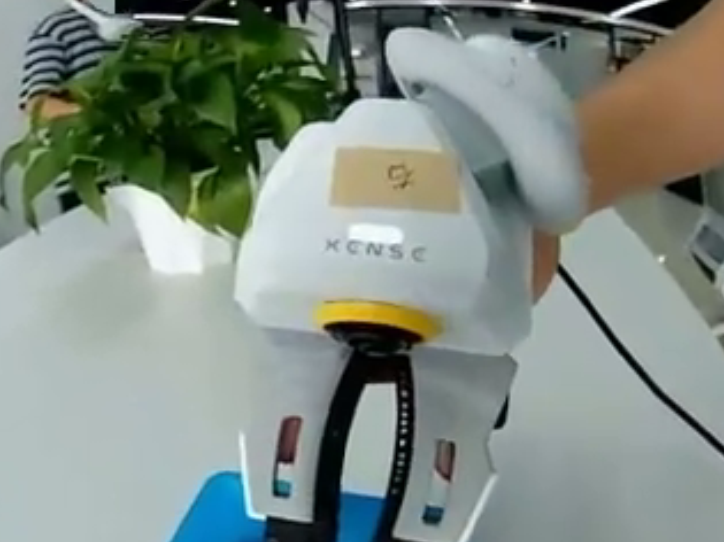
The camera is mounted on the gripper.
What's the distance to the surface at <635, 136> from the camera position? Approximately 17.9 cm.
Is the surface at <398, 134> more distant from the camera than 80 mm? Yes
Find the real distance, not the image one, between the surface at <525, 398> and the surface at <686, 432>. About 13.6 cm apart.
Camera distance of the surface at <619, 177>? Looks like 18.8 cm.
